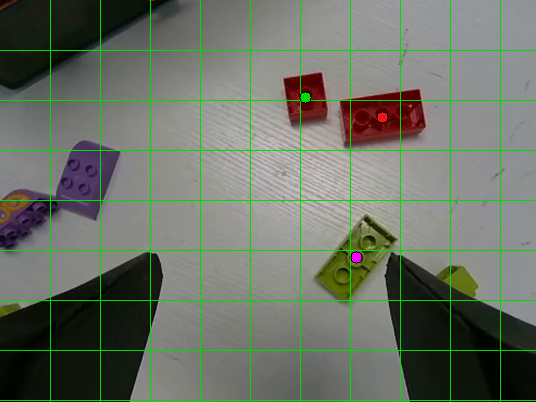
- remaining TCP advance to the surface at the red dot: 0.198 meters
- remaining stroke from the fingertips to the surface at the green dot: 0.211 meters
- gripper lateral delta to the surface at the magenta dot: right: 0.057 meters
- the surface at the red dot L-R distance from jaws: right: 0.079 meters
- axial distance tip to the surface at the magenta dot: 0.105 meters
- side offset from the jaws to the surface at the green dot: right: 0.016 meters
